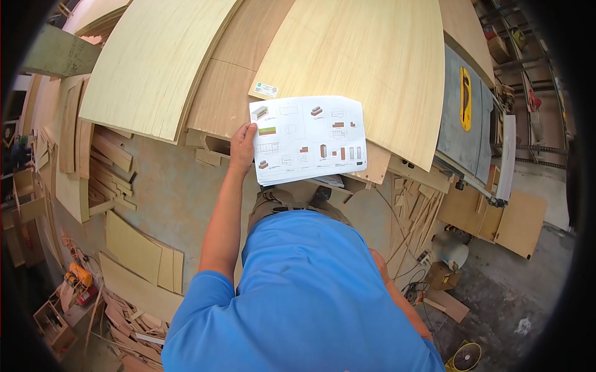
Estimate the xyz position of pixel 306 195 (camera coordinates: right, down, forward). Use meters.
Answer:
(0.124, 0.089, 1.392)

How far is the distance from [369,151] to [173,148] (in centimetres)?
136.1

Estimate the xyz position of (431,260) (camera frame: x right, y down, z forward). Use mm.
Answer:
(1590, 861, 1577)

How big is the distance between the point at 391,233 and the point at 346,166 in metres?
1.35

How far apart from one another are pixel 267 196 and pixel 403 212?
140.6cm

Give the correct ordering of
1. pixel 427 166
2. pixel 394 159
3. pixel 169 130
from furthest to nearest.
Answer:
pixel 394 159, pixel 427 166, pixel 169 130

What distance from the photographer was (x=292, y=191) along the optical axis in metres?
1.46

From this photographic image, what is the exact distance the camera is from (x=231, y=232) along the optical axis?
1.336ft

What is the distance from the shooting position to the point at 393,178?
1406 millimetres

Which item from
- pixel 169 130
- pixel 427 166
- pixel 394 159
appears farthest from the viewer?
pixel 394 159

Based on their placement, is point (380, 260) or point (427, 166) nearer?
point (380, 260)

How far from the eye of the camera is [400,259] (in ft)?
5.12

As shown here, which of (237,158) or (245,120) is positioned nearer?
(237,158)

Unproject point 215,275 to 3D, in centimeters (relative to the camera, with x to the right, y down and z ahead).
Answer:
(-13.6, 16.9, 30.4)

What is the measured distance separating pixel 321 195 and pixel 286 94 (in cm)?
96.5

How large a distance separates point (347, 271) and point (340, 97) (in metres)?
0.41

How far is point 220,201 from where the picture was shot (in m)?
0.42

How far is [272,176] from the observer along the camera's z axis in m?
0.50

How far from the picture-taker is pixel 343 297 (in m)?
0.23

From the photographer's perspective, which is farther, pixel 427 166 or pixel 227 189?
pixel 427 166

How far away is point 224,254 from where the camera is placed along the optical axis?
0.37 metres

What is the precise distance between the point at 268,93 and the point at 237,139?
0.15 metres

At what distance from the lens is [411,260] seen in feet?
5.24
